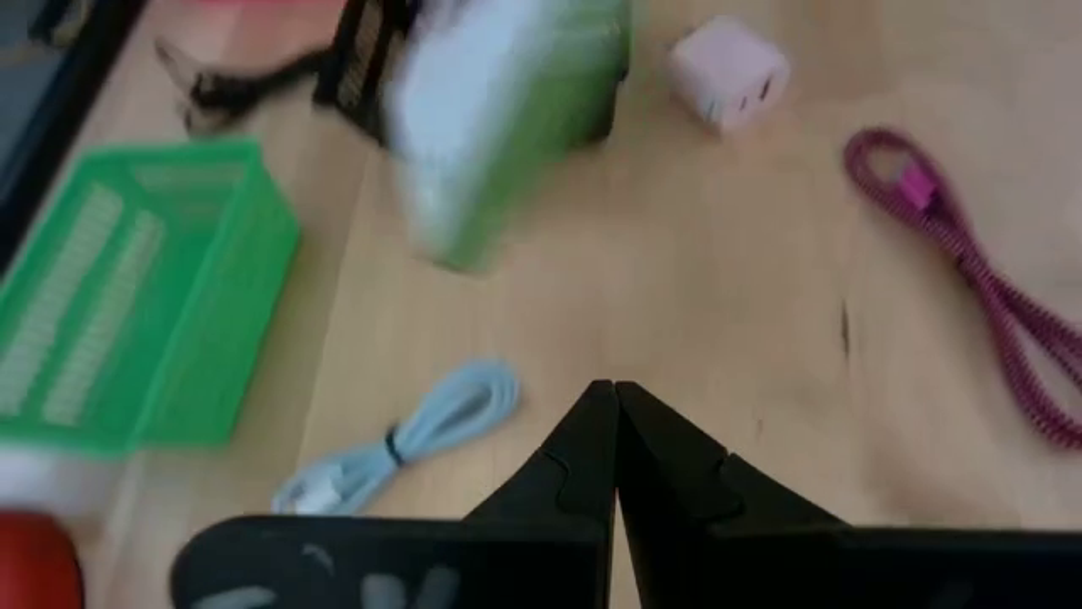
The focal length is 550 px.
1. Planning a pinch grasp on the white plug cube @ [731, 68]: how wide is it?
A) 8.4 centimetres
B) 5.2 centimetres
B) 5.2 centimetres
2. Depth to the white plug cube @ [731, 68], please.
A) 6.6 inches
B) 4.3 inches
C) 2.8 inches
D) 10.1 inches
D) 10.1 inches
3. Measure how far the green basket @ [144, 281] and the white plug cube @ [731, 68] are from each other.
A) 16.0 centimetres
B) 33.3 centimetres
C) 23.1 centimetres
B) 33.3 centimetres
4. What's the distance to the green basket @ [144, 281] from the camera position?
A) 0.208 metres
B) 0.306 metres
B) 0.306 metres
